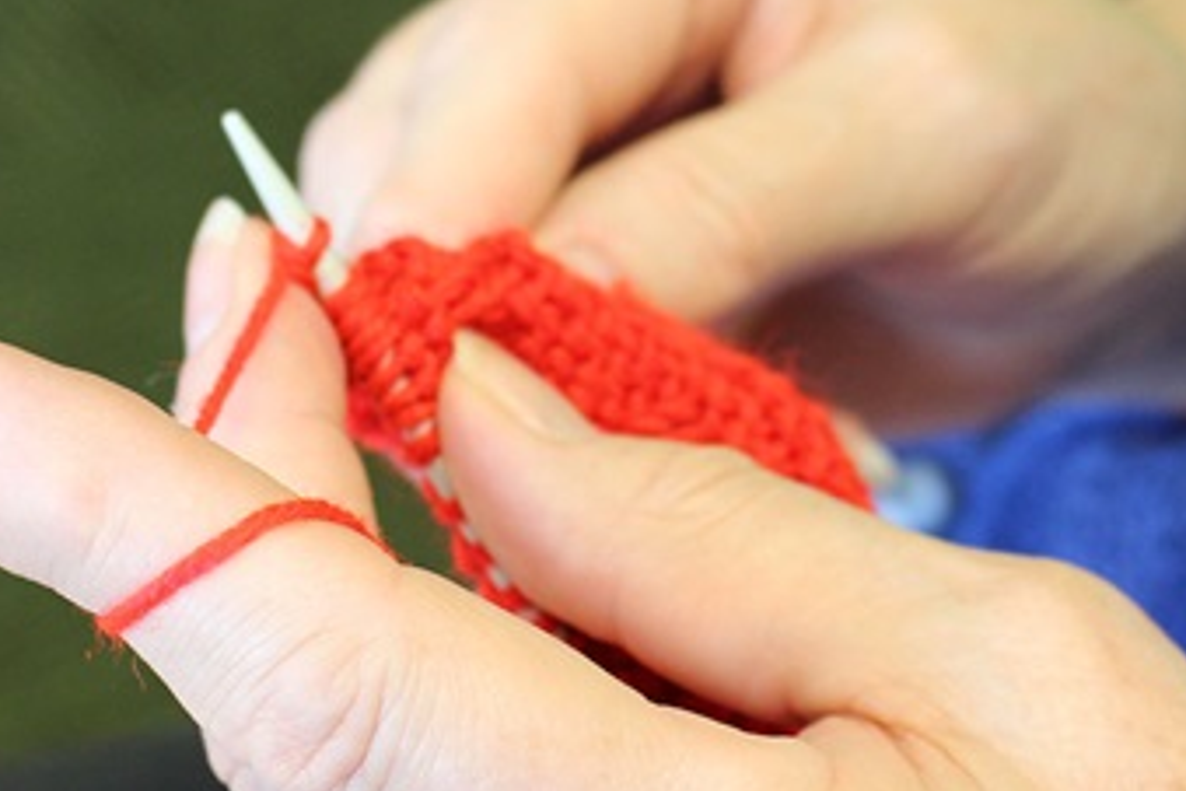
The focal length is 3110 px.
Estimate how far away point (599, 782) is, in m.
0.229
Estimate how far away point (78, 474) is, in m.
0.221
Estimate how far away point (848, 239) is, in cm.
32.9
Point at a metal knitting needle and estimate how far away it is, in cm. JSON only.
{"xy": [281, 197], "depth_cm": 28.5}
